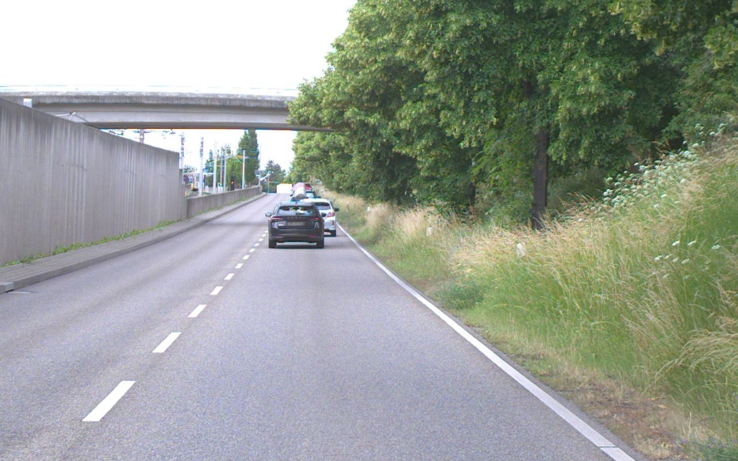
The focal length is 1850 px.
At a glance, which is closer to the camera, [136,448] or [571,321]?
[136,448]

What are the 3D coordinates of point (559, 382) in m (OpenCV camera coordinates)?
(1.67, 1.31, 16.18)

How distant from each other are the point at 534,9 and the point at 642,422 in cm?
1948

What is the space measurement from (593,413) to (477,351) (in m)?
5.77

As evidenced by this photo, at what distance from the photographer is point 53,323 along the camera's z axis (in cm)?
2348

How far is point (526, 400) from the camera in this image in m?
14.8

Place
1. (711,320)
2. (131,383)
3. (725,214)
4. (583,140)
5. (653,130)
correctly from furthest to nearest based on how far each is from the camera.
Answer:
1. (653,130)
2. (583,140)
3. (725,214)
4. (131,383)
5. (711,320)

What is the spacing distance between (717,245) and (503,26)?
46.3 feet

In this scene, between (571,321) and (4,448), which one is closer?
(4,448)

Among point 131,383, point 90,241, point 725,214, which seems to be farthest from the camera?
point 90,241

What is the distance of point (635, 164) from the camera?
104ft

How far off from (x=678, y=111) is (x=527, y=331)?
13.9m

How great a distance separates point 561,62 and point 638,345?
15.1 m

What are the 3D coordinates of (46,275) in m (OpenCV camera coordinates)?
(-5.92, 0.82, 33.71)

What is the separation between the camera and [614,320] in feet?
63.9

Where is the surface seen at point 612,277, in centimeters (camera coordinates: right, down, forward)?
(262, 50, 1998)

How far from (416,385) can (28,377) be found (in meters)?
3.38

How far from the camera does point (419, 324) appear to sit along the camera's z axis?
2369cm

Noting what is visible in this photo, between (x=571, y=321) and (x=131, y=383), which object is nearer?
(x=131, y=383)

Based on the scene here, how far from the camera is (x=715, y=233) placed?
19217 mm

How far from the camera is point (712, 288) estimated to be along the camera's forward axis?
15.3 metres

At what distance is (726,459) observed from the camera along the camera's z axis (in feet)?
32.9

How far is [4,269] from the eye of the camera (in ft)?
112
